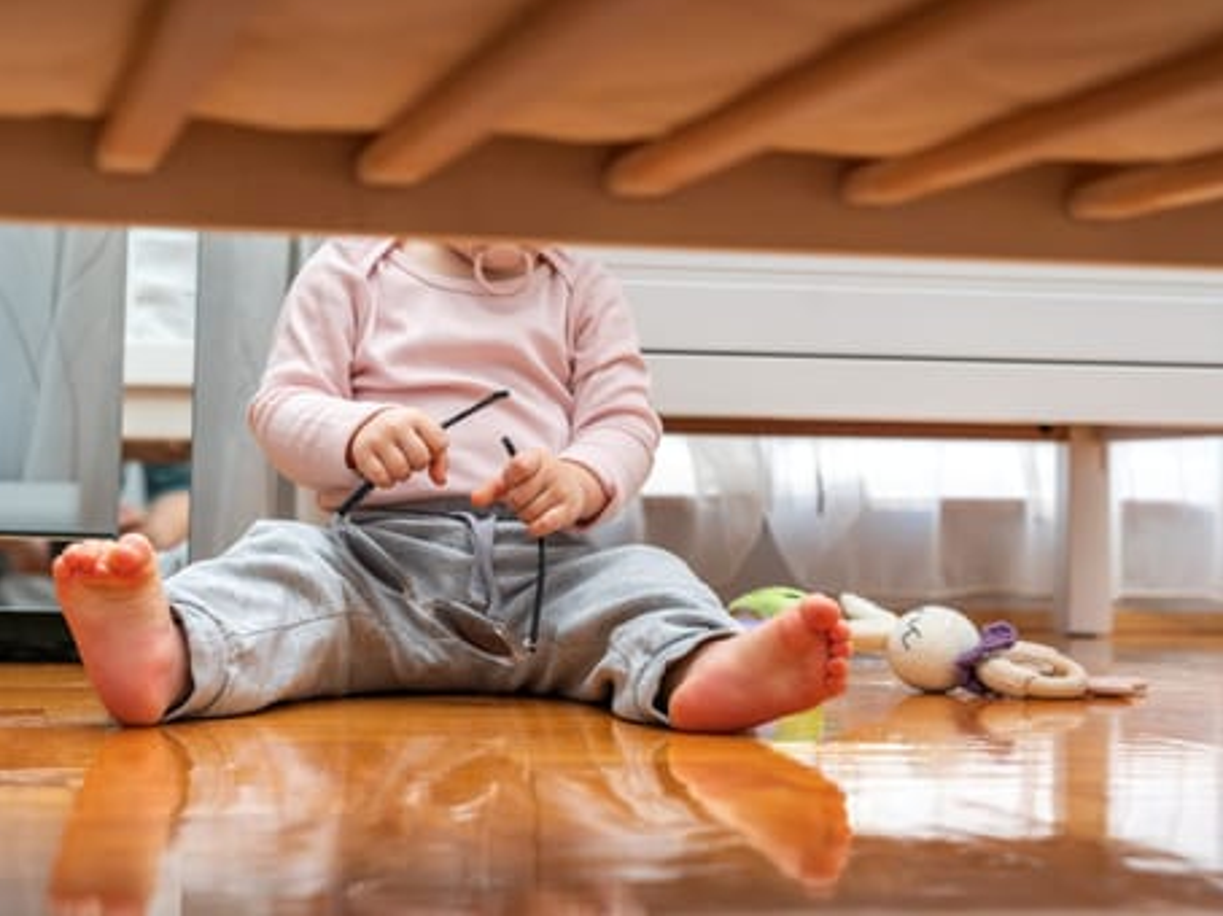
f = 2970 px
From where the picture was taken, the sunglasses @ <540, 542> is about 1.838 metres away.
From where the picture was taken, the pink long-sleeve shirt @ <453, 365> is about 1.947 metres away.
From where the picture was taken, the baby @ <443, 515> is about 1.887 metres away.
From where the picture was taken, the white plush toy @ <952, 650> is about 1.901 metres away.
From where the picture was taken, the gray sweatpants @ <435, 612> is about 1.830 metres away.
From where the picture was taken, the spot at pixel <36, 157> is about 1.093 metres away.
